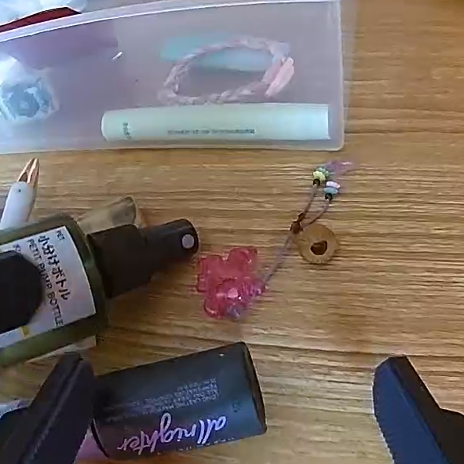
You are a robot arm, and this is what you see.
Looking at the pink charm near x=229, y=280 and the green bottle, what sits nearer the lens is the green bottle.
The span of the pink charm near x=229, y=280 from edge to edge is 22 millimeters.
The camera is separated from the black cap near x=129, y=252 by 152 millimeters.
